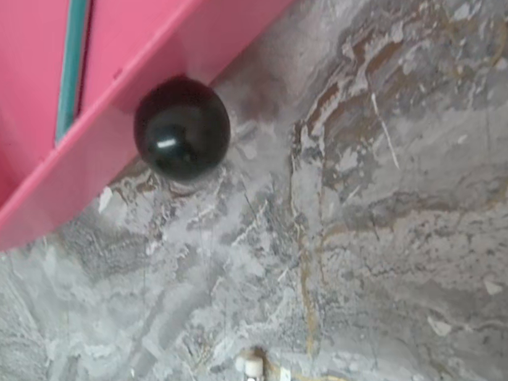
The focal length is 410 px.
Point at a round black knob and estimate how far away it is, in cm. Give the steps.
Location: (183, 123)
Endpoints: (145, 160), (220, 99)
Apparent size = √((220 - 145)² + (160 - 99)²) = 97 px
True size ≈ 2.9 cm
Depth = focal length · true size / apparent size = 410 · 2.9 / 97 = 12.3 cm
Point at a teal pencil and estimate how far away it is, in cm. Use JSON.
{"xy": [253, 367], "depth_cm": 16.2}
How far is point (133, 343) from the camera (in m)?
0.197
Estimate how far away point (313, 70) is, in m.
0.159
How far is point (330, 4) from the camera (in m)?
0.156
